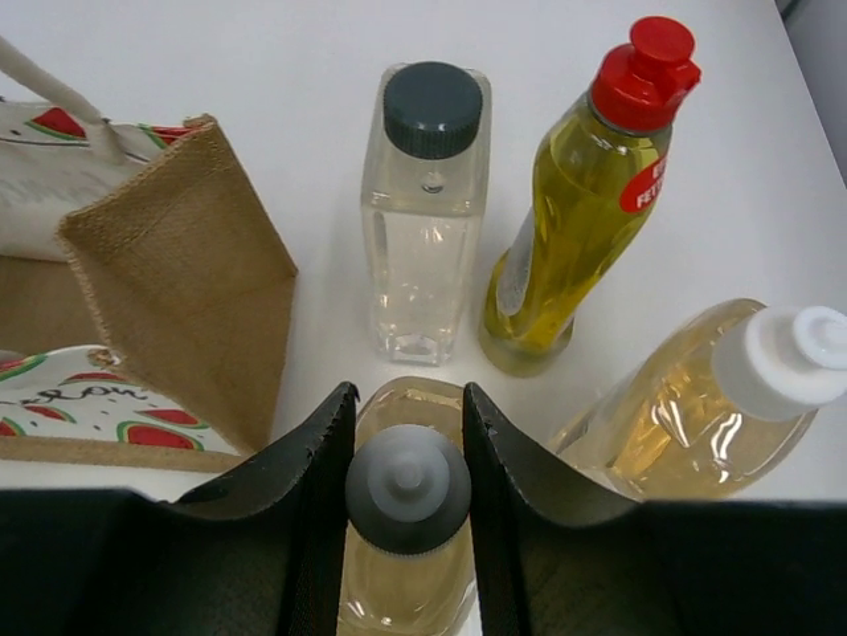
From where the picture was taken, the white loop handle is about 0.176 m away.
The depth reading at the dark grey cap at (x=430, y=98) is 0.178 m.
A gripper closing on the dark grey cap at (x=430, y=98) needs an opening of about 0.033 m.
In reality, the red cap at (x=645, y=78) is 0.027 m wide.
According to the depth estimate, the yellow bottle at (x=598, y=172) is 0.186 m from the camera.
